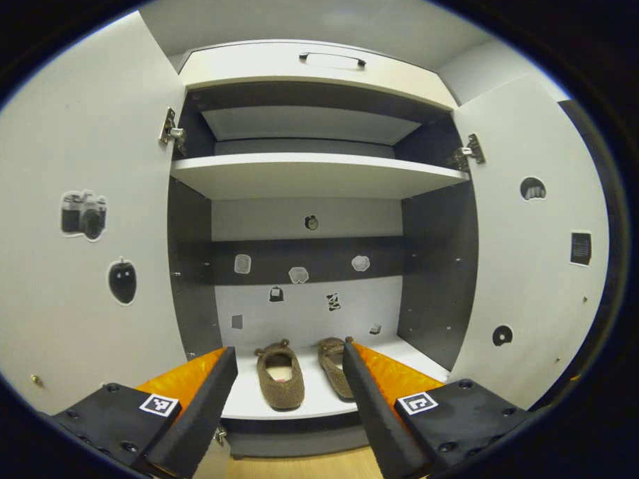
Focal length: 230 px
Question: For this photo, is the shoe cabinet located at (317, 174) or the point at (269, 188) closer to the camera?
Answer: shoe cabinet located at (317, 174)

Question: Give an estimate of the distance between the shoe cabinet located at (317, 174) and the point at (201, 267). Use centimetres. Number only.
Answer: 31.8

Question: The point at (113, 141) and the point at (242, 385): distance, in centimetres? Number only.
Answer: 55.2

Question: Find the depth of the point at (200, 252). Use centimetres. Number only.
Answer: 42.3

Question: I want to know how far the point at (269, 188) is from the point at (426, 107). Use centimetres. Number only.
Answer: 40.5

